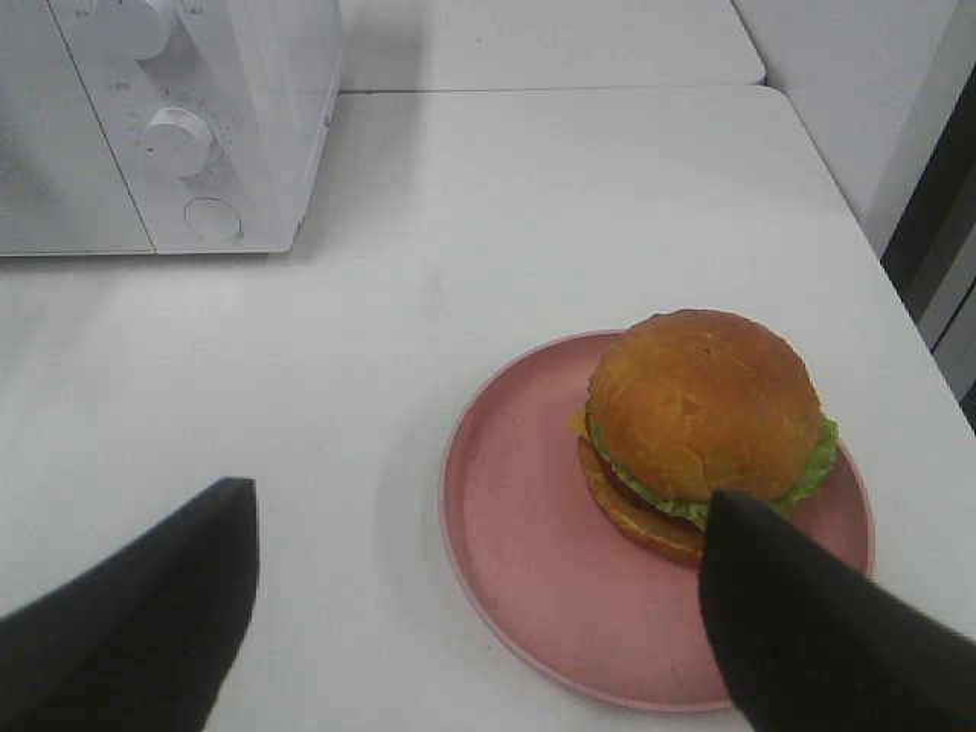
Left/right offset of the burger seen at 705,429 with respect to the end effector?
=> 9.5 centimeters to the right.
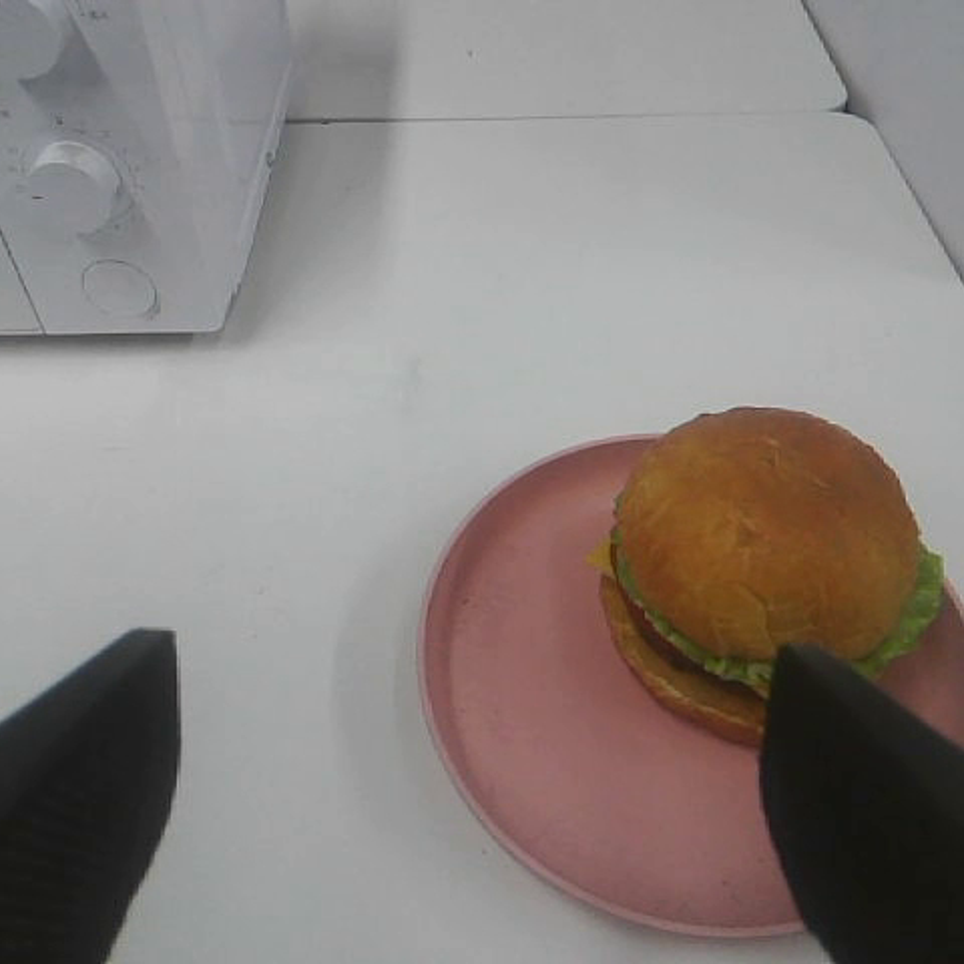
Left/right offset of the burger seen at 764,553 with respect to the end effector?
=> 9.4 centimeters to the right.
